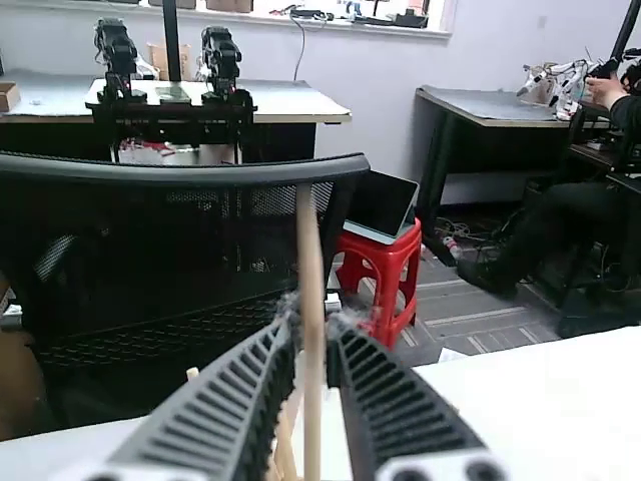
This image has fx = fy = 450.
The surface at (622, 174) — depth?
about 57.4 inches
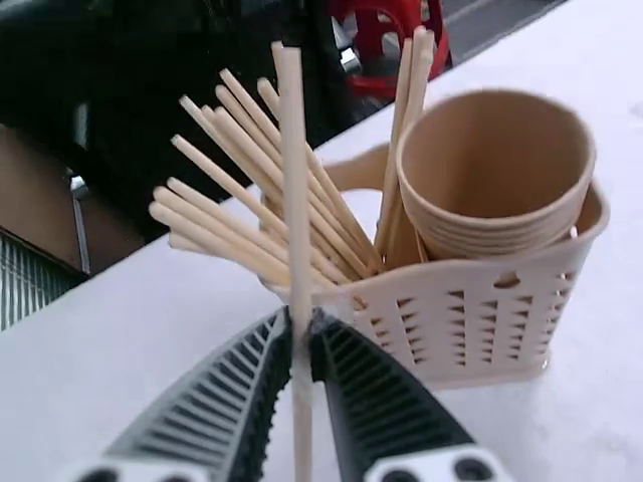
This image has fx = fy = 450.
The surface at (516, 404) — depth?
about 11.4 inches
